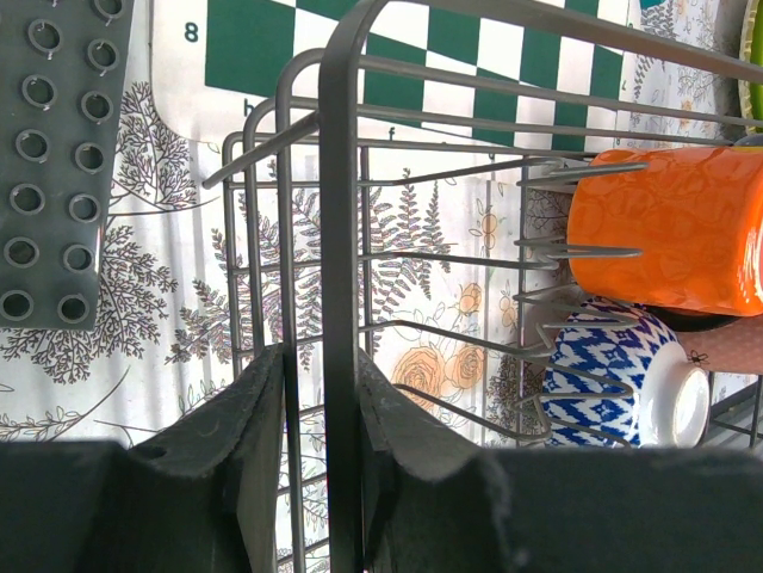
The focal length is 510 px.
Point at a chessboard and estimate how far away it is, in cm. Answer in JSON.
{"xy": [225, 42], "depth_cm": 19.0}
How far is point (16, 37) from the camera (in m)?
0.147
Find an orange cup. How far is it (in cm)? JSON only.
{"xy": [711, 209], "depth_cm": 23.9}
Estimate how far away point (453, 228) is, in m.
0.274
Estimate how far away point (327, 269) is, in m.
0.103
